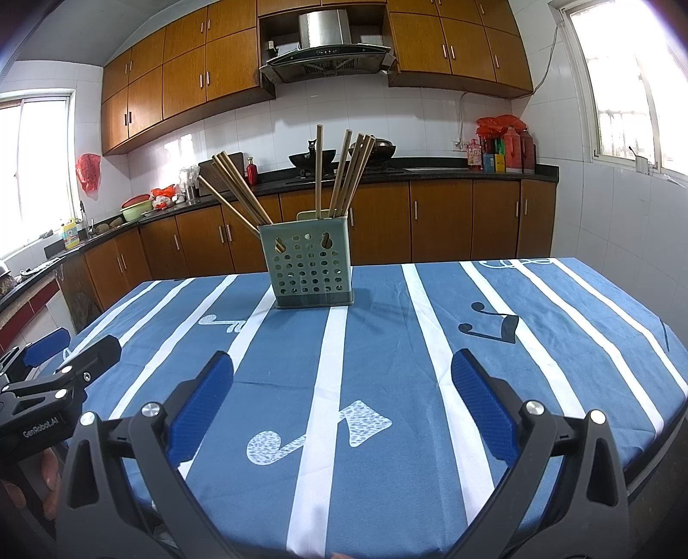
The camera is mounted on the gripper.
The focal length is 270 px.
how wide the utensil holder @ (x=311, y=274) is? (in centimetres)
12.8
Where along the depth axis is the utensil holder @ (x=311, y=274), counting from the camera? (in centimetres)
40.0
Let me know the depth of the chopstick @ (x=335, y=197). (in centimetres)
33.4
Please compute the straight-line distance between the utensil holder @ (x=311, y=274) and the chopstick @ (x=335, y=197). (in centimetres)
12.6
